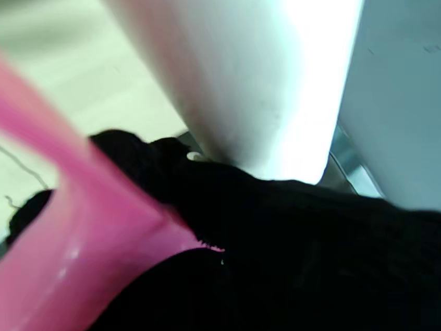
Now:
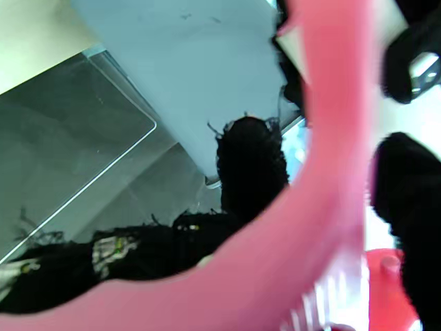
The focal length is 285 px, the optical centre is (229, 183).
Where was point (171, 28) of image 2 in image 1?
[404, 64]
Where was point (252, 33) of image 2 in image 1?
out of view
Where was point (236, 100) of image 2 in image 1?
out of view
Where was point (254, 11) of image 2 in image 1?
out of view
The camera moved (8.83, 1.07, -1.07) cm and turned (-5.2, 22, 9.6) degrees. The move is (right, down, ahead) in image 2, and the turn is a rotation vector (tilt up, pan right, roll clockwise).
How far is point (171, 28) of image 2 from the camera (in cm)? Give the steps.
In image 1: (404, 64)
Lens distortion: small
Without the rotation = (404, 64) rotated by (5.2, -22, -9.6) degrees = (260, 33)
Shift in x = 260 - 171 = 89 px
Pixels from centre = 260 - 229 = 31 px
Depth = (focal length · move right - pixels from centre · move ahead) / shift = (285 · 8.83 - 31 · (-1.07)) / 89 = (2516.55 - (-33.17)) / 89 = 2549.72 / 89 = 28.6 cm
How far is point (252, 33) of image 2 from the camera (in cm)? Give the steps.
In image 1: out of view, so can't triangulate
Estimated depth ≈ 28.5 cm
